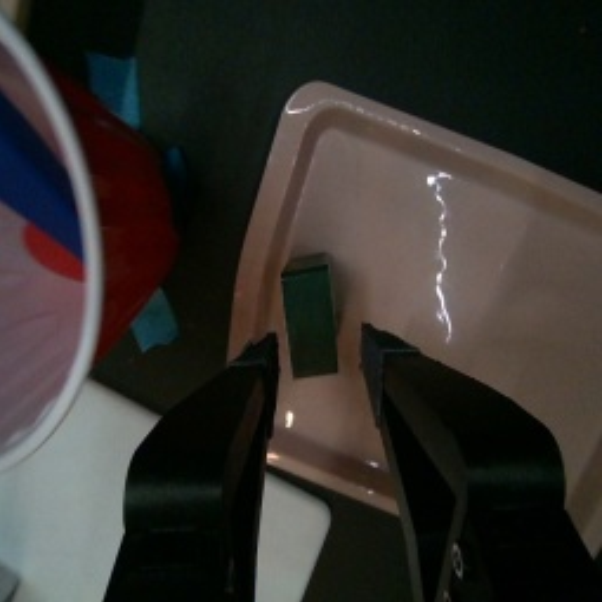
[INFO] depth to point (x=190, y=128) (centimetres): 18.5
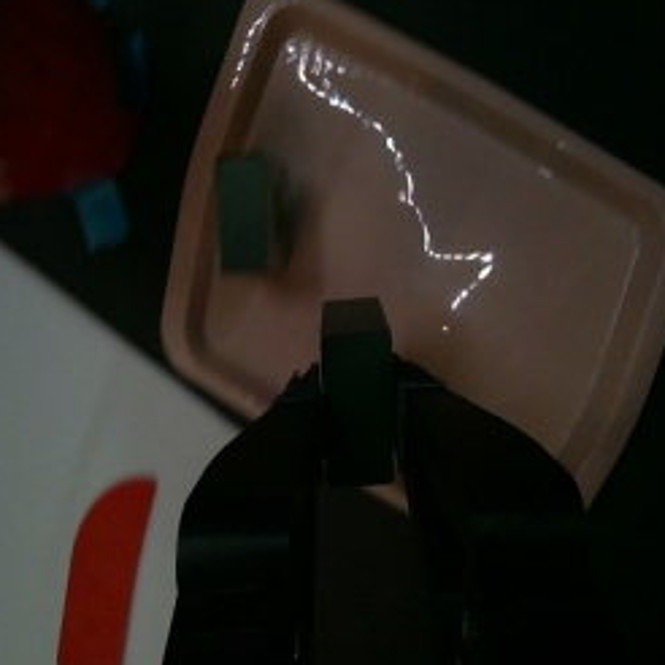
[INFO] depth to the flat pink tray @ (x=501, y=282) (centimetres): 19.7
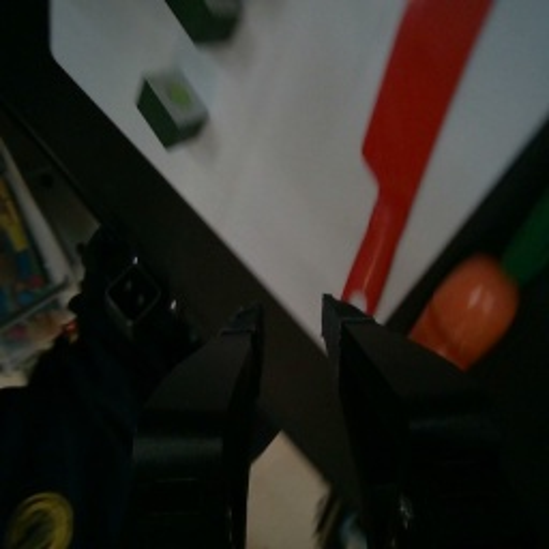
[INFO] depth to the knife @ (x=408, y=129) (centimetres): 19.5
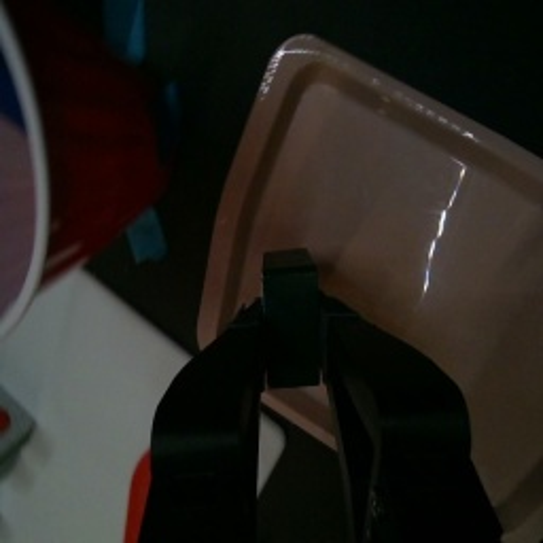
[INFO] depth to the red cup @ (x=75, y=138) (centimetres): 11.8
